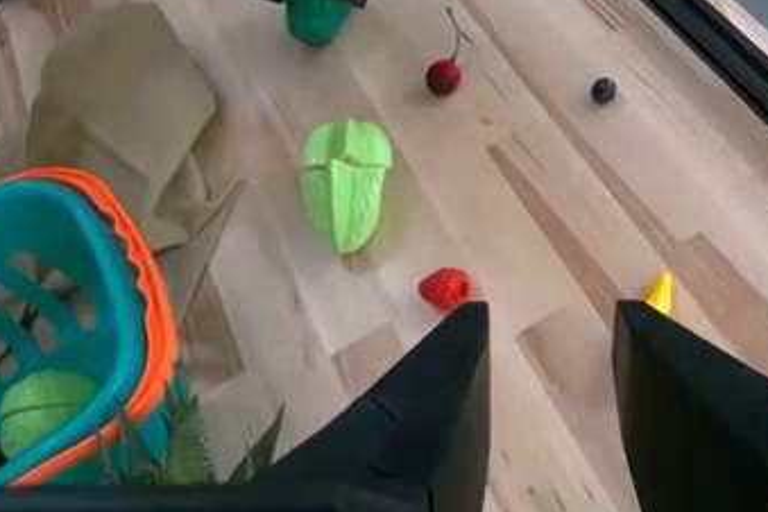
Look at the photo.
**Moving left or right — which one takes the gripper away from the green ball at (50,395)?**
right

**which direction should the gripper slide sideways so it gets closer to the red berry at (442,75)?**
left

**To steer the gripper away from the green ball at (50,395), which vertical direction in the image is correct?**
up

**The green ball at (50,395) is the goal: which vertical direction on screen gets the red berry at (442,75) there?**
down

